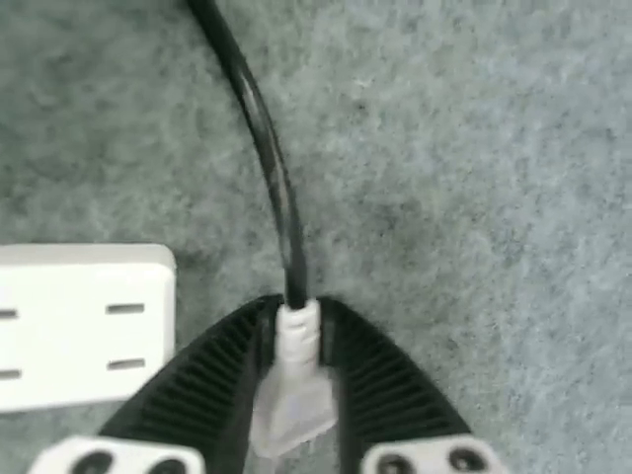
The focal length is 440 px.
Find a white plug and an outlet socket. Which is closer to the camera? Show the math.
White plug: at (294, 379), depth ≈ 11.7 cm
Outlet socket: at (84, 327), depth ≈ 8.6 cm
Depths: 8.6 < 11.7
Closer to the camera: outlet socket
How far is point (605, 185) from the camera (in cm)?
14.7
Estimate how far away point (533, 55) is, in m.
0.13
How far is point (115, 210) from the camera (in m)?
0.10
